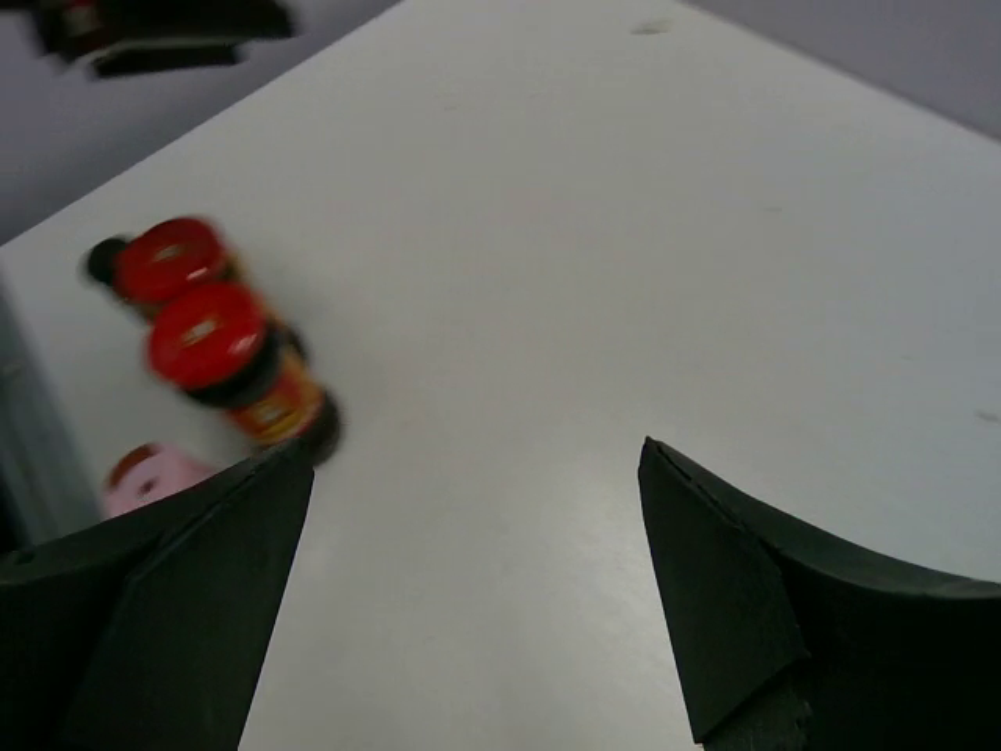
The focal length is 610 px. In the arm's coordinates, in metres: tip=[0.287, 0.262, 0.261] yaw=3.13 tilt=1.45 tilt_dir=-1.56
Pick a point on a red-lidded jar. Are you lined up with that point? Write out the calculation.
Red-lidded jar: at (216, 344)
Where the gripper would land if lowered vertically: (552, 635)
Error right in the image ~ -0.164 m
Error up in the image ~ 0.124 m
Image right, in the arm's axes = (cos(yaw), sin(yaw)) = (cos(3.13), sin(3.13)) = (-1.000, 0.012)
Image up, in the arm's axes = (-sin(yaw), cos(yaw)) = (-0.012, -1.000)
Move = error right * image right + error up * image up = -0.164 * (-1.000, 0.012) + 0.124 * (-0.012, -1.000) = (0.163, -0.126) m
New position = tip + move = (0.287, 0.262) + (0.163, -0.126) = (0.450, 0.136) m
Distance to move = sqrt(0.163**2 + (-0.126)**2) = 0.206 m
Lined up (within 0.02 m)? 0.206 >= 0.02, so no
